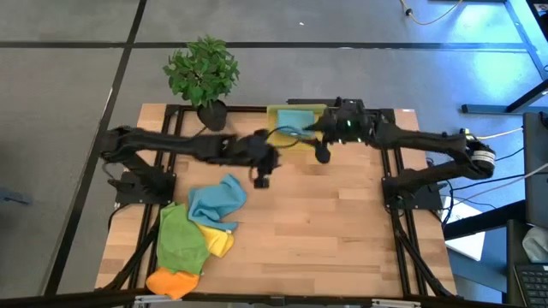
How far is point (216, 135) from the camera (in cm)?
72.6
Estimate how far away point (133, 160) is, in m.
0.777
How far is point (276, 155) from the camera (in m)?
0.770
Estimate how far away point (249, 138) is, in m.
0.694
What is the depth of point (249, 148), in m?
0.684
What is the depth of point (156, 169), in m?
0.916
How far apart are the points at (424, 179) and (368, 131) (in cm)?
26.3
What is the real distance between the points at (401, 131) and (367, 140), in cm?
9.3
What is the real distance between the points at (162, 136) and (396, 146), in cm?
62.3
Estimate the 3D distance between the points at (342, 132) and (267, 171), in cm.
25.5
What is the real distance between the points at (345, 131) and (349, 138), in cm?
2.4
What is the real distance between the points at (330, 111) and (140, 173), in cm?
62.4
